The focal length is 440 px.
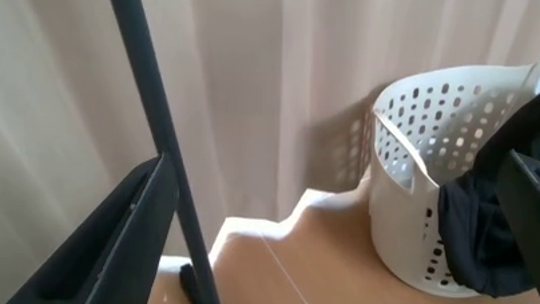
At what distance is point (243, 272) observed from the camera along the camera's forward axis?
94.5 cm

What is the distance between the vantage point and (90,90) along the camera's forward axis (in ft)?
2.15

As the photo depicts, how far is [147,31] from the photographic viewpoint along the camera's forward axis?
0.38 metres

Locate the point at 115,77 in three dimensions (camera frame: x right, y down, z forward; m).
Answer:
(-0.209, -0.101, 0.631)

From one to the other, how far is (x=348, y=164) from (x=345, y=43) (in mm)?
305

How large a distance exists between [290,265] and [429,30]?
0.57 meters

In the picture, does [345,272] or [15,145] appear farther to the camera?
[345,272]

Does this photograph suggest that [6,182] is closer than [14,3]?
No

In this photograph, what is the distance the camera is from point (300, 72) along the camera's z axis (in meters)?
0.79

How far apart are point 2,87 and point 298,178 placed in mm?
584

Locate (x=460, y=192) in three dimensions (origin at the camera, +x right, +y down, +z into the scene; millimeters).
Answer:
(278, 58, 620)

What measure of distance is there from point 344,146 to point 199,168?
0.33 m

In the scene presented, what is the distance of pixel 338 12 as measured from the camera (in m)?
0.76

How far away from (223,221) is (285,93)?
36.4 cm

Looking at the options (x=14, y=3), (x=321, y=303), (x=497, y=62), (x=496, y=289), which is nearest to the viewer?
(x=14, y=3)

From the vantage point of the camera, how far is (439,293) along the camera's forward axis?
33.63 inches

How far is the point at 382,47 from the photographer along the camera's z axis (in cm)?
84.4

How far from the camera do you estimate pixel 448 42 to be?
931mm

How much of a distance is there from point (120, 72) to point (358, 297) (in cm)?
61.5

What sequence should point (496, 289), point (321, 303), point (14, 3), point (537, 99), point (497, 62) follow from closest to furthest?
point (14, 3) → point (496, 289) → point (537, 99) → point (321, 303) → point (497, 62)

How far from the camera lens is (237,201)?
0.97 m

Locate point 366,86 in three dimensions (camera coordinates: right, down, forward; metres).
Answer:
(0.194, -0.131, 0.880)

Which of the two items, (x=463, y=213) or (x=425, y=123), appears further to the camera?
(x=425, y=123)
